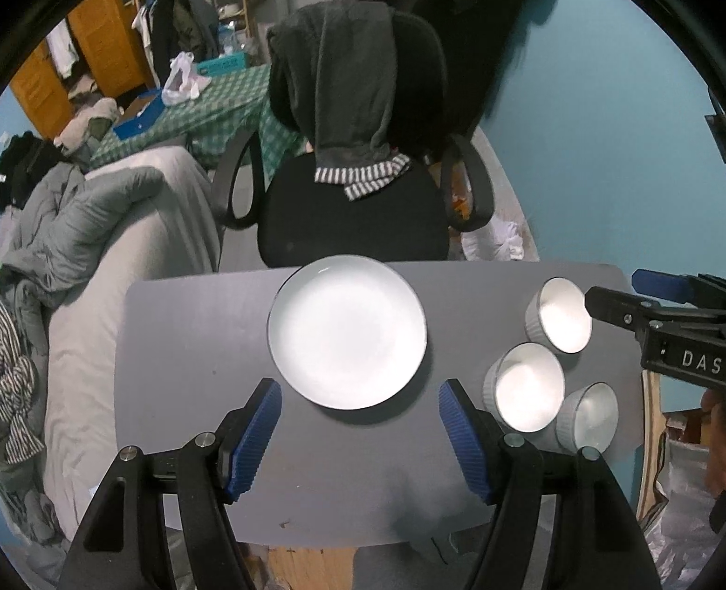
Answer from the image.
the grey table at (197, 348) distance to camera (cm) = 33.4
greater camera distance (the spot at (136, 360), the black office chair at (352, 230)) = black office chair at (352, 230)
sensor-to-white plate at (345, 331) distance (cm) = 34.3
farther one between the spot at (449, 367) and the spot at (350, 90) = spot at (350, 90)
